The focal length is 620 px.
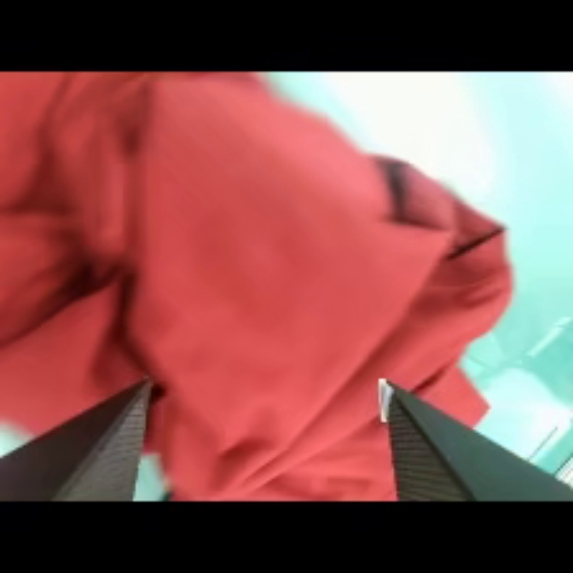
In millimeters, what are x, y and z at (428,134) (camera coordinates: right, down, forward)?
(106, -107, 406)

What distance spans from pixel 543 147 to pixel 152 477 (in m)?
0.35

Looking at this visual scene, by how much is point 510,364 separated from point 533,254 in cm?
8.2

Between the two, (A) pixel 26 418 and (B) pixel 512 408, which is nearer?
(A) pixel 26 418

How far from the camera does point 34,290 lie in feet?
1.02

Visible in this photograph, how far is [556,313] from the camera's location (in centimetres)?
45.7

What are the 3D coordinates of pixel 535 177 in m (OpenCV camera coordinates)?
(0.194, -0.085, 0.443)

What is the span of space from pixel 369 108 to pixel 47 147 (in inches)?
7.80

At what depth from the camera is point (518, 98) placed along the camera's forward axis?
432mm

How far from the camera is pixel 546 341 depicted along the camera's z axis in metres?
0.46

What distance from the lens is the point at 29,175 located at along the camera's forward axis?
0.999 feet

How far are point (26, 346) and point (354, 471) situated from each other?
8.36 inches

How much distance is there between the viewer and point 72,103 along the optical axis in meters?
0.29

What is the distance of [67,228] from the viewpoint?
1.020ft

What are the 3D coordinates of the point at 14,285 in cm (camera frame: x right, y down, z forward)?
(-12.6, -0.5, 30.6)

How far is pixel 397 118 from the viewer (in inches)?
15.59

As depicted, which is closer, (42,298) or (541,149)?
(42,298)

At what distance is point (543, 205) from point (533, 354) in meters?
0.11

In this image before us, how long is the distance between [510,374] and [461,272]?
10.1cm

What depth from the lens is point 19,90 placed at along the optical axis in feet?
0.95
